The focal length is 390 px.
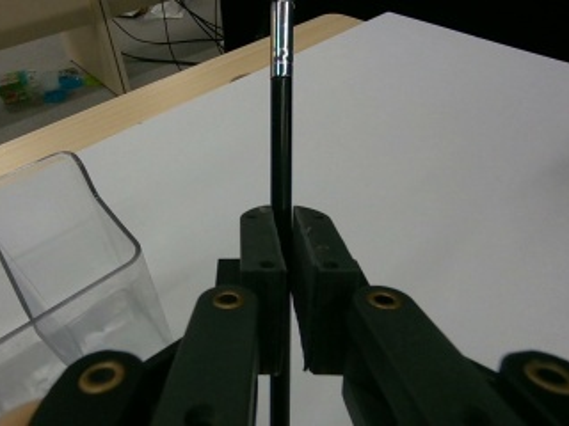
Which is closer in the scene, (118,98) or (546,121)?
(546,121)

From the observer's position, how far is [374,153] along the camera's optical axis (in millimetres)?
329

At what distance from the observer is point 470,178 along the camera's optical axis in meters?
0.313

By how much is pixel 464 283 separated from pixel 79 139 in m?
0.359

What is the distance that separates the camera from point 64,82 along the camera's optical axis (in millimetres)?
1710

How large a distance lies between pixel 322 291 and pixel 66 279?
16.4cm

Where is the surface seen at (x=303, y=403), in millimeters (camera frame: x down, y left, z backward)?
(93, -9, -189)

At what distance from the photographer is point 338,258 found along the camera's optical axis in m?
0.080

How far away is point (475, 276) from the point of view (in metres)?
0.249

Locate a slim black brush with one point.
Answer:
(281, 132)

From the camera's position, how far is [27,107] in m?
1.593

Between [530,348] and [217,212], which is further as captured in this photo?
[217,212]

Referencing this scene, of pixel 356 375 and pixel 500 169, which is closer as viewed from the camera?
pixel 356 375

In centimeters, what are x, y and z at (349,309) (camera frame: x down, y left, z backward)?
(1.8, -1.2, -7.3)

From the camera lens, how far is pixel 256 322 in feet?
0.216

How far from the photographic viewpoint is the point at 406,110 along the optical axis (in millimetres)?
377

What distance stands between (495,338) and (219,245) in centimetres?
16.8

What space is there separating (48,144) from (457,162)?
1.236 feet
